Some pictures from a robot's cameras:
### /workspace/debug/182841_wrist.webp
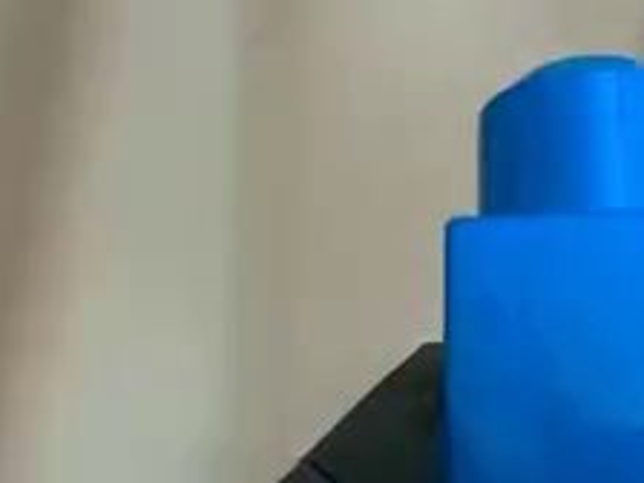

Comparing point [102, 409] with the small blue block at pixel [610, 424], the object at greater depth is point [102, 409].
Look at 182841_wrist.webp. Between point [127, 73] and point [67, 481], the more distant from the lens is point [127, 73].
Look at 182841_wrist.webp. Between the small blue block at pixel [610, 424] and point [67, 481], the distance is 137 mm.
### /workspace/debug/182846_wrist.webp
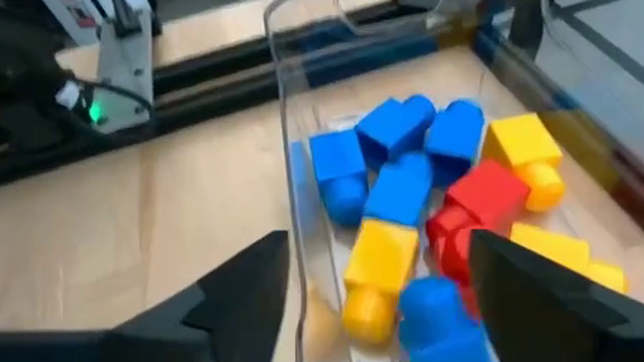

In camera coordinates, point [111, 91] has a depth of 353 mm.
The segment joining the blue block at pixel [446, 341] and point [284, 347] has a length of 98 mm.
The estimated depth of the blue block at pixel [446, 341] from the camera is 166 mm.
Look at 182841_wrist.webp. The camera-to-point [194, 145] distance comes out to 222 mm.
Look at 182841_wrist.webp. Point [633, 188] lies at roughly 90 mm from the camera.
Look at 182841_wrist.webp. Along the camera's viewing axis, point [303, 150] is 219 mm out.
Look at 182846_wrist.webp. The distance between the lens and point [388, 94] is 344 mm.
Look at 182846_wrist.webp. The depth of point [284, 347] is 228 mm.
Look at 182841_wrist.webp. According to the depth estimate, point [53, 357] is 203 mm from the camera.
